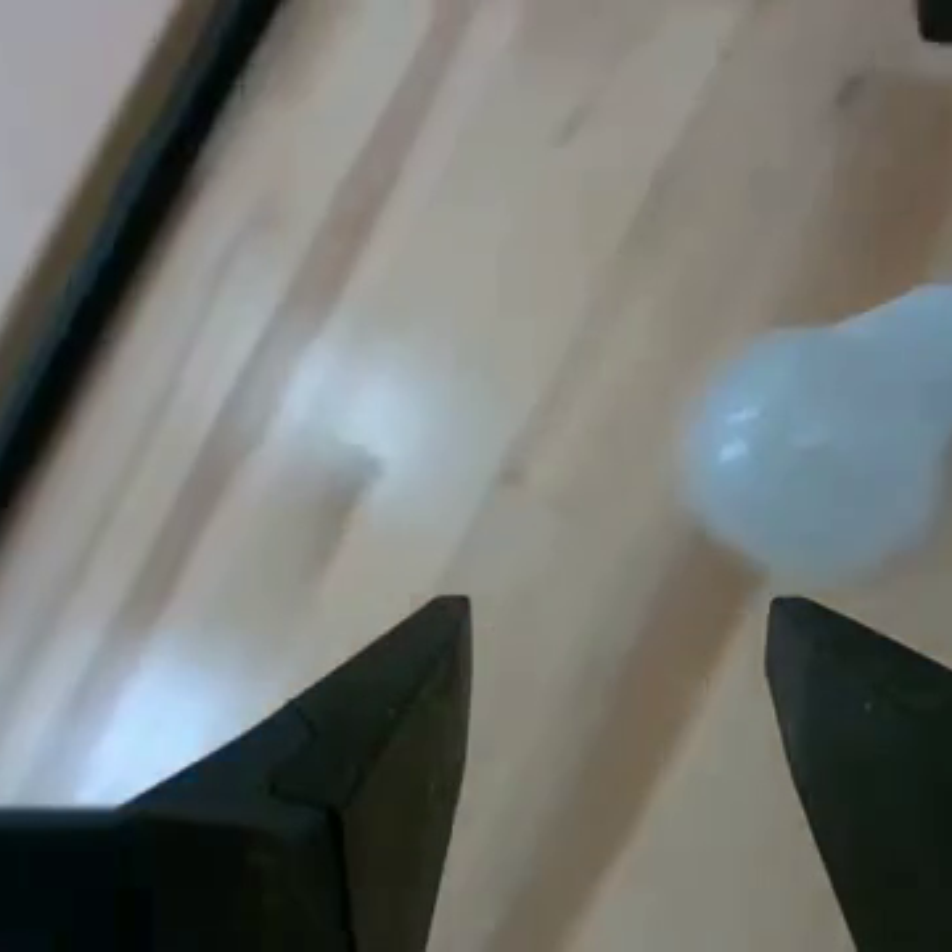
<question>What is the lateral distance, with direction, from the gripper tips to the bulb at 839,408 (cm)? Roughly is fine.</question>
<answer>5 right</answer>
<question>Camera-to-bulb at 839,408 range (cm)? Roughly is fine. Number only.</question>
<answer>18</answer>
